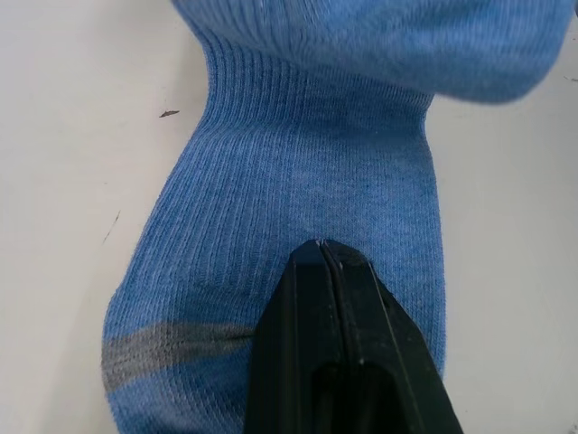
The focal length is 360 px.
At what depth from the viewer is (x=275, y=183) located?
106mm

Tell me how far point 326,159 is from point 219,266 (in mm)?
47

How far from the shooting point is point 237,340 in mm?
83

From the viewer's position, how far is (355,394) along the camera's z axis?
5.6 centimetres

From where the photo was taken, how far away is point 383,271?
0.096 m

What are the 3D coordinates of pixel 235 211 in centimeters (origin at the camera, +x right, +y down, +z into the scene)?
(-1.5, -0.1, 10.0)

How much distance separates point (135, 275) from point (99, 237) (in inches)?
1.48

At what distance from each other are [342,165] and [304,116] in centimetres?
2.0

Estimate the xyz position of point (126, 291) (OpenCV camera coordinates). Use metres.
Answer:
(-0.038, 0.018, 0.083)

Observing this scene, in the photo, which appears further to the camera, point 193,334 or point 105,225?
point 105,225

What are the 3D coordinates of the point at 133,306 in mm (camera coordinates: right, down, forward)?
(-35, 21, 80)

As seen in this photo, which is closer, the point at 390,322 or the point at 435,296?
the point at 390,322

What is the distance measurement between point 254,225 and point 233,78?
1.78 inches

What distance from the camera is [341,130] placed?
11.4 centimetres

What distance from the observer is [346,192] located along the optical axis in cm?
10.8

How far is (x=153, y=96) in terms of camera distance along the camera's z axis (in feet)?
0.436

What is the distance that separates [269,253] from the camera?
3.78 inches

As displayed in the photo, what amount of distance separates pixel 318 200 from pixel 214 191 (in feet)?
0.099

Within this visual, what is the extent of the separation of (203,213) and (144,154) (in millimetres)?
43

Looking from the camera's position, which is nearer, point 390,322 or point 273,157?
point 390,322

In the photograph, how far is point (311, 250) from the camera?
0.082 meters
